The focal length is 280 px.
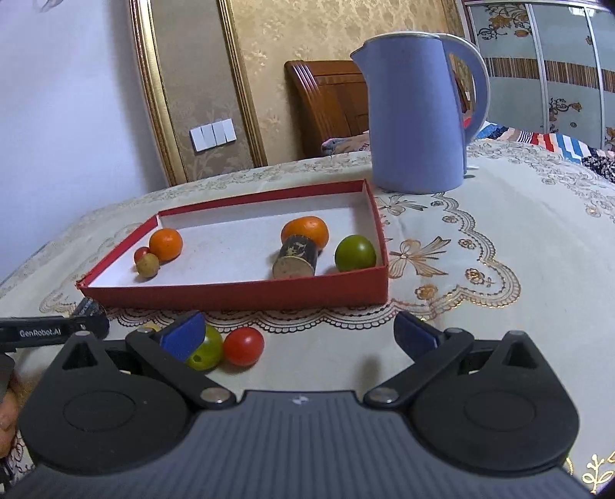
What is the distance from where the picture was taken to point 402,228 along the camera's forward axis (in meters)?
0.29

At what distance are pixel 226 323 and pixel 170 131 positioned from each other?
3.030 ft

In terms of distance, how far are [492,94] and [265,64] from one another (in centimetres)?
299.7

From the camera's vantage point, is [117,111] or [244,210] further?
[117,111]

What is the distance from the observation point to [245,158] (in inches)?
44.42

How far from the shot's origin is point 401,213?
0.33 meters

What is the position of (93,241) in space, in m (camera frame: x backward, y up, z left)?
(-0.484, 0.004, 0.424)

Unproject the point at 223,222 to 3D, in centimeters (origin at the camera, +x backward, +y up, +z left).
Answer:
(-40.1, 2.9, 10.8)

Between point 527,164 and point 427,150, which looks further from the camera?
point 527,164

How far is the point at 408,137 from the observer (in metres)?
0.35

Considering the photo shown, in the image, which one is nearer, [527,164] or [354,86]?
[527,164]

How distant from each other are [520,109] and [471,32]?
1085 millimetres

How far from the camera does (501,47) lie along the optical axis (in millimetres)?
2066

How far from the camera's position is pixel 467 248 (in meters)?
0.23

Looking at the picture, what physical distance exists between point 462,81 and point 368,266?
2874 millimetres

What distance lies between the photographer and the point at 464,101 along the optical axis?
2.01 metres

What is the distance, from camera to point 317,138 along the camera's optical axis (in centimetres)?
120.7
